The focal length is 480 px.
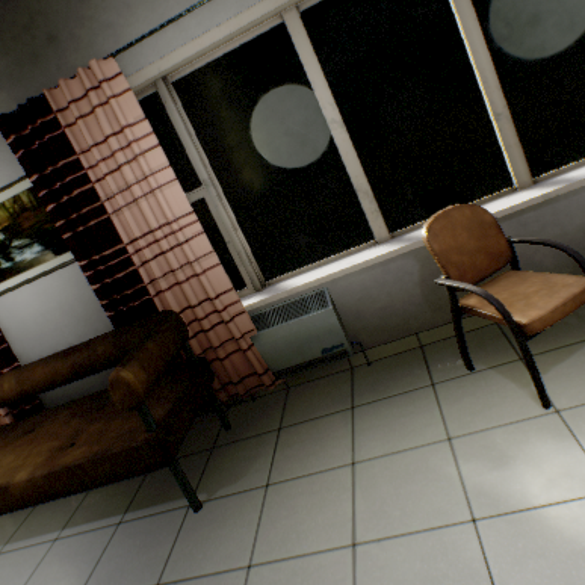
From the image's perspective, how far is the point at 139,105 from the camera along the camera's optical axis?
322 cm

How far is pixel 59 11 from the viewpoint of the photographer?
2.88 meters

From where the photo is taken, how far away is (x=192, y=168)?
3.34m

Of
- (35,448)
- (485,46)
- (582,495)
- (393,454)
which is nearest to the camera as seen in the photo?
(582,495)

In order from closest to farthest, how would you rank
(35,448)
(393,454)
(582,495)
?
(582,495) < (393,454) < (35,448)

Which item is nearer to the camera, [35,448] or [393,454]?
[393,454]

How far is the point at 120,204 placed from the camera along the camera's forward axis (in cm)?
312

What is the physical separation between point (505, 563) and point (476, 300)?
1.26m

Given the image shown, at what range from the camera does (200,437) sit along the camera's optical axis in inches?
139

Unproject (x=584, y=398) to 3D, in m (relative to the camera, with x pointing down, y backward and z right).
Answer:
(0.47, -2.41, 1.34)

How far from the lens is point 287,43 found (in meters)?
2.98

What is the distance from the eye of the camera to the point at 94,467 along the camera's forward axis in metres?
2.66

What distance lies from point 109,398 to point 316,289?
1.66 m

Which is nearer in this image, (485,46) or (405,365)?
(485,46)

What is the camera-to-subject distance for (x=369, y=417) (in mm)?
2938

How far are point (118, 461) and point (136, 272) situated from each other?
4.20 ft

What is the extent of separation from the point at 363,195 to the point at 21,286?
267 centimetres

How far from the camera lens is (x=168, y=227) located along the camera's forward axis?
3.20 metres

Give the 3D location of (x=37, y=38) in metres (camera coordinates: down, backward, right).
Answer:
(-1.69, -2.96, -1.70)

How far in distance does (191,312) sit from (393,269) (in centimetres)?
143

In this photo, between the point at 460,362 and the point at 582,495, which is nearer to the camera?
the point at 582,495

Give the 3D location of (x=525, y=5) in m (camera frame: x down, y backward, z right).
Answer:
(-1.68, -2.79, 1.35)

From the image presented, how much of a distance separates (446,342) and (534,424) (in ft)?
3.29
